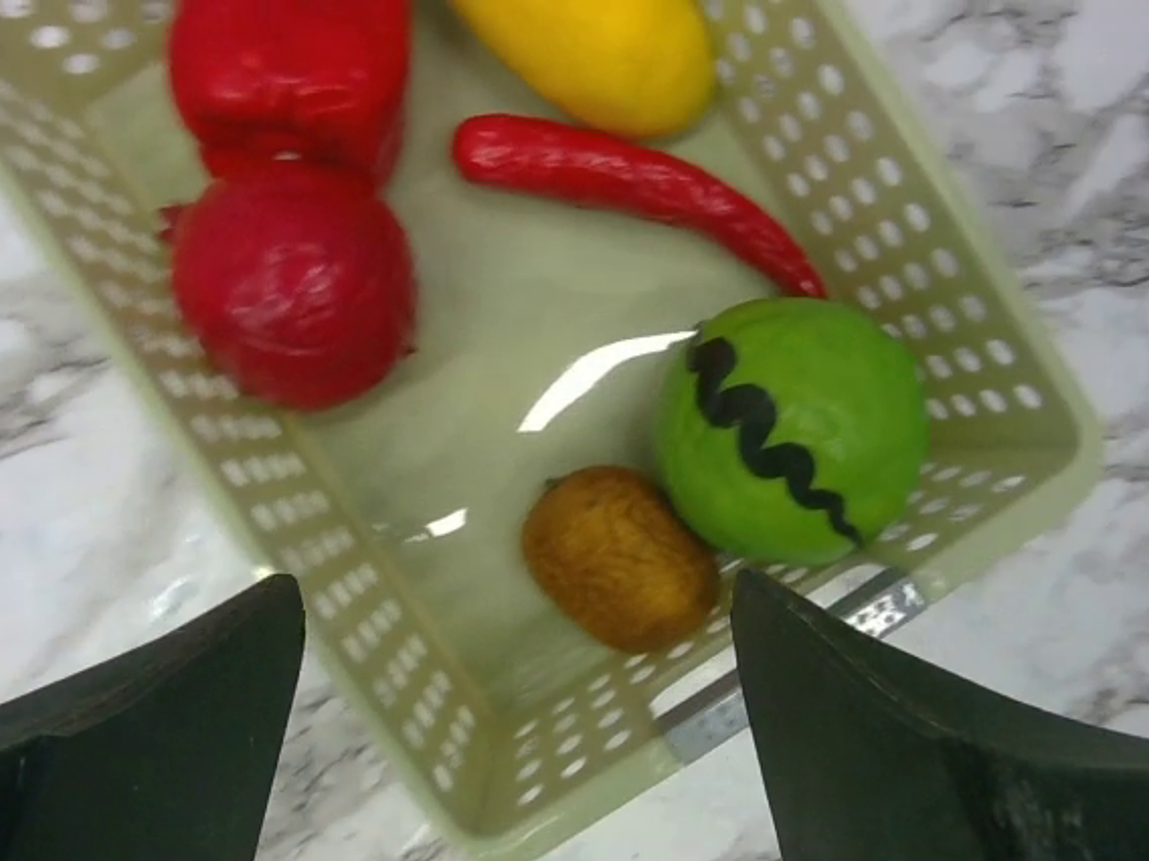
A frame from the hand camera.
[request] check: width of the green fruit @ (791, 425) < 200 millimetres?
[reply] yes
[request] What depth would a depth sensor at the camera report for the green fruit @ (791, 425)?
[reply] 211 millimetres
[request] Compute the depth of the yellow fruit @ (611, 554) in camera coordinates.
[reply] 249 millimetres
